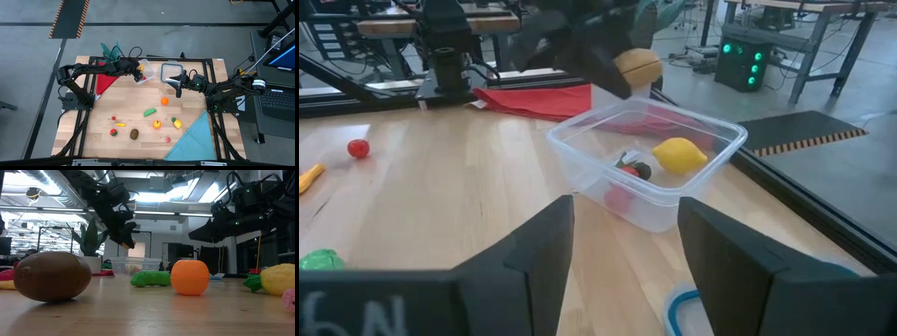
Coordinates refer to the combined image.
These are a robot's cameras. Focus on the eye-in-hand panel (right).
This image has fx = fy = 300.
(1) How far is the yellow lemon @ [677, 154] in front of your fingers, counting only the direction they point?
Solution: 24.5 centimeters.
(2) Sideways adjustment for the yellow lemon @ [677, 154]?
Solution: Right 8.5 centimeters.
